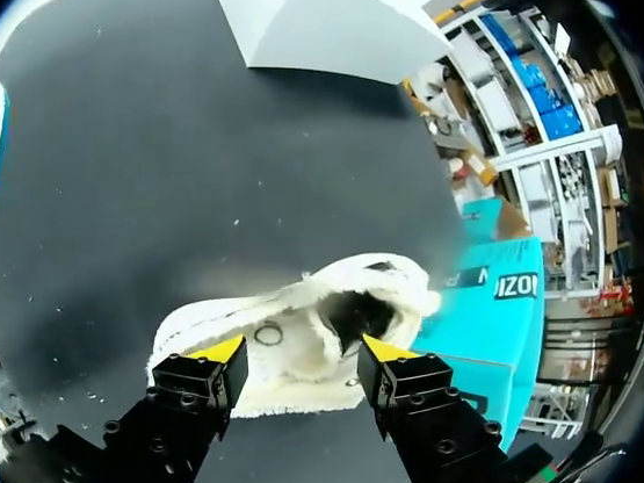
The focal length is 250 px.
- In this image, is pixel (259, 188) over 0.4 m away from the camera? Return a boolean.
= false
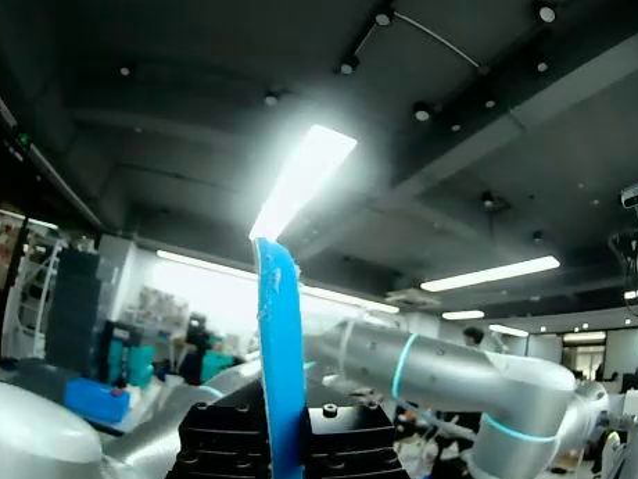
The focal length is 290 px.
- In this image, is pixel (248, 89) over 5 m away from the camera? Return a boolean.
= false
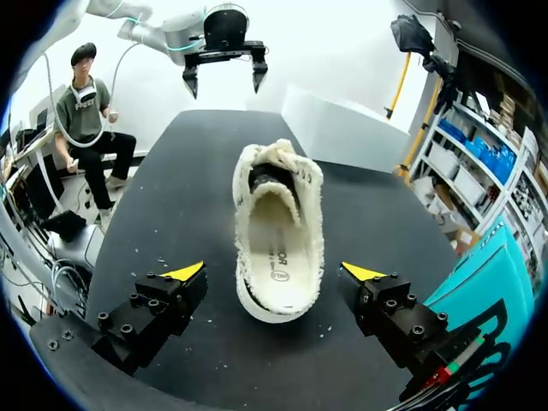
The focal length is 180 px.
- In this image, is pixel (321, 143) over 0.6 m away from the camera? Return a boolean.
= false
